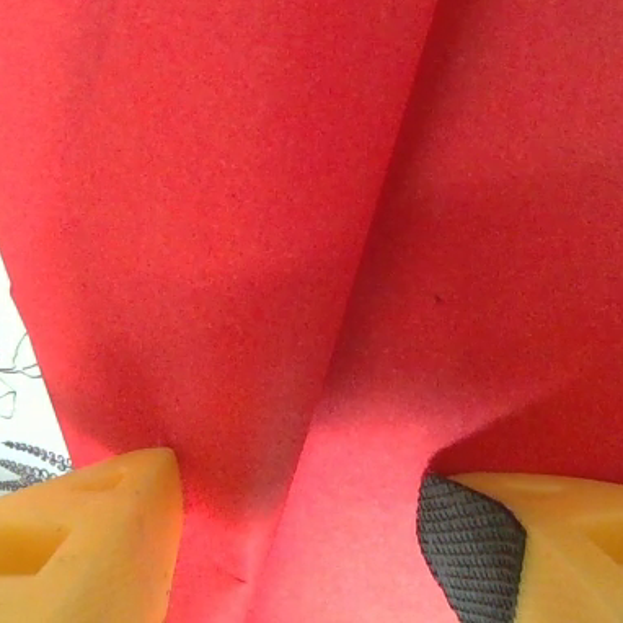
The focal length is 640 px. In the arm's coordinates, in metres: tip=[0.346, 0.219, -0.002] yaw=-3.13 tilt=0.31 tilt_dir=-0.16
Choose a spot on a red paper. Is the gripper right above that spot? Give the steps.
Red paper: pixel (180, 35)
Spot straight below the gripper: (329, 473)
Offset right in the image ≈ -0.011 m
Offset up in the image ≈ 0.063 m
Image right, in the arm's axes = (cos(yaw), sin(yaw)) = (cos(-3.13), sin(-3.13)) = (-1.000, -0.012)
Image up, in the arm's axes = (-sin(yaw), cos(yaw)) = (0.012, -1.000)
Move = offset right × image right + offset up × image up = -0.011 × (-1.000, -0.012) + 0.063 × (0.012, -1.000) = (0.012, -0.063) m
Goal = tip + move = (0.346, 0.219) + (0.012, -0.063) = (0.358, 0.156) m
Length of the move = √(0.012² + (-0.063)²) = 0.064 m
Lined up (within 0.02 m)? 0.064 ≥ 0.02, so no
